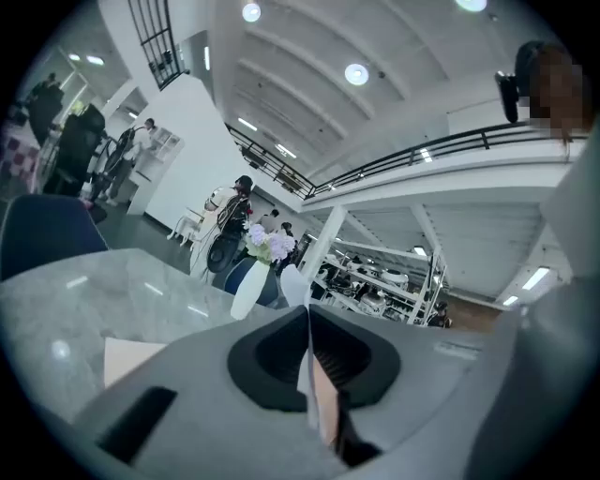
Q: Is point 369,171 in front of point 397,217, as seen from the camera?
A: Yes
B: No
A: B
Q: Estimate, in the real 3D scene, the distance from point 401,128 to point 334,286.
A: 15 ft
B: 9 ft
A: A
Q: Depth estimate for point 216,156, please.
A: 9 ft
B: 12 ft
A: A
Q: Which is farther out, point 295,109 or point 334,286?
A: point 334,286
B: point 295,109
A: B
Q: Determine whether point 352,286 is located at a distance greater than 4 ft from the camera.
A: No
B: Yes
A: B
